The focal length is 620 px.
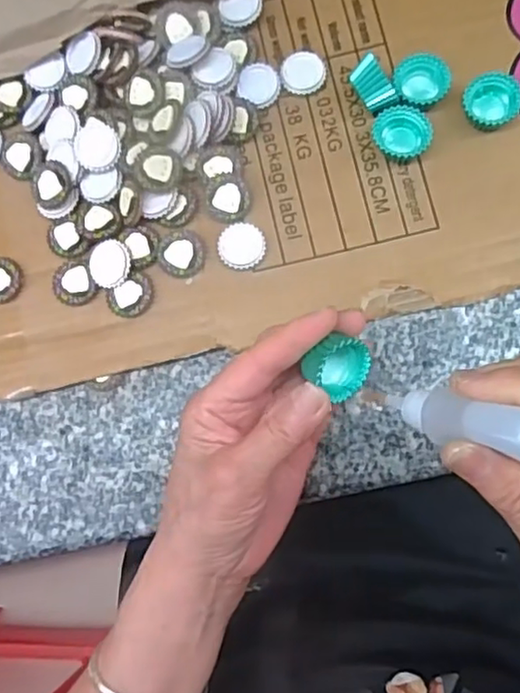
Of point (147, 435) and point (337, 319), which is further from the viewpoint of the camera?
point (147, 435)

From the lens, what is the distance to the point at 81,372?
14.65 inches

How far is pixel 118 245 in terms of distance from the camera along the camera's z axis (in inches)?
14.53

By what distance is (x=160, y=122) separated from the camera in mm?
371

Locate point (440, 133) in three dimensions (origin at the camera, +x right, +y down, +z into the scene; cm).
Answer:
(10.9, -12.9, 37.2)

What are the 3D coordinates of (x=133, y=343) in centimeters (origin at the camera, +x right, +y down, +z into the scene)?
(-7.5, -0.2, 37.0)

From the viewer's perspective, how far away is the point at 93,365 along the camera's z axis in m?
0.371

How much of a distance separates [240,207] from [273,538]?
19.0 centimetres

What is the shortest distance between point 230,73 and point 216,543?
0.271 metres

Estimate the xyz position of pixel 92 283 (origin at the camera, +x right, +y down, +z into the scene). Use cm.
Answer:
(-10.1, -3.8, 37.6)

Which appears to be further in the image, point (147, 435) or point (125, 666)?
point (147, 435)

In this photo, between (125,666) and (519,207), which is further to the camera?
(519,207)

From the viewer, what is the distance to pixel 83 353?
0.374 meters

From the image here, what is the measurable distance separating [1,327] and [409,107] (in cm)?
27.6

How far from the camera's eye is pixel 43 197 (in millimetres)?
379

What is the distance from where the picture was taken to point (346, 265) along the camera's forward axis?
36.6cm

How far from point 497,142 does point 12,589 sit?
1.104 metres

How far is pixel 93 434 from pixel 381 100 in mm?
261

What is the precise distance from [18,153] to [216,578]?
28.2cm

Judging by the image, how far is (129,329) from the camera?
1.216 feet

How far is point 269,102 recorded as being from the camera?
0.383 meters
